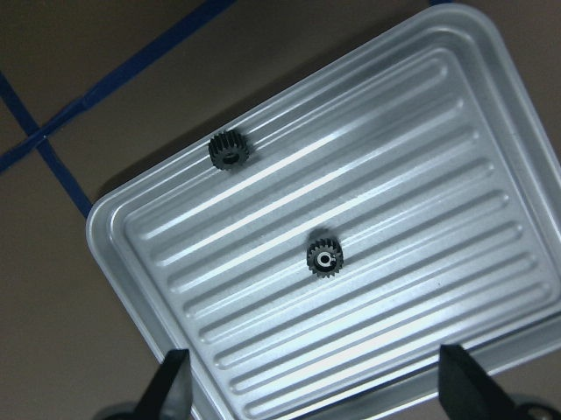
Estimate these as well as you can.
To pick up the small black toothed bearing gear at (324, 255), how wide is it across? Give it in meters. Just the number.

0.021

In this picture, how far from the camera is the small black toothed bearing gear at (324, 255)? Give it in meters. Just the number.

0.242

